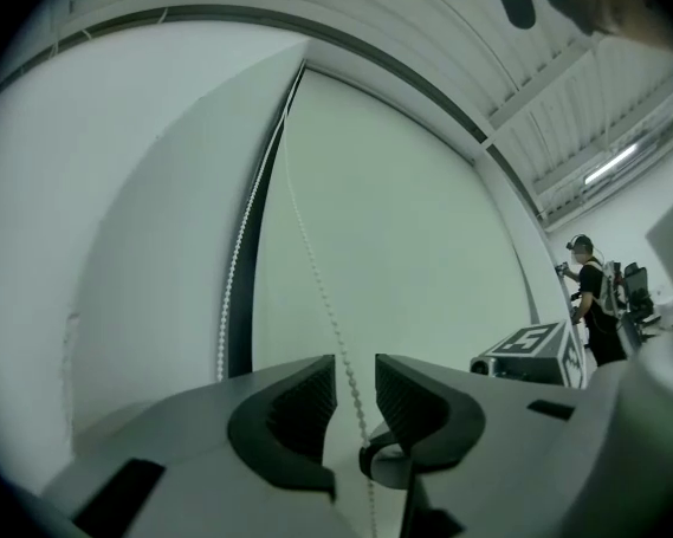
Prompt: checking depth order, pixel (x=480, y=390) or pixel (x=489, y=367) nearer the camera?
Response: Pixel (x=480, y=390).

Prompt: Out of pixel (x=330, y=117) and pixel (x=445, y=127), which one is the farther away?
Response: Pixel (x=445, y=127).

Prompt: Given 0.2 m, is pixel (x=396, y=362) nearer the camera than that?
Response: Yes.

Prompt: I'd like the distance from the camera to pixel (x=344, y=118).
Response: Approximately 0.458 m.

Prompt: What's the straight distance from pixel (x=489, y=367) over to pixel (x=334, y=120)?
Response: Approximately 0.629 m.

Prompt: Quick one: depth of pixel (x=334, y=120)?
Response: Approximately 0.429 m.

Prompt: What distance separates pixel (x=480, y=390) from pixel (x=445, y=127)?
Response: Approximately 1.423 m.

Prompt: Could you work out the distance between pixel (x=396, y=362) and pixel (x=344, y=118)?
Response: Approximately 0.642 m.

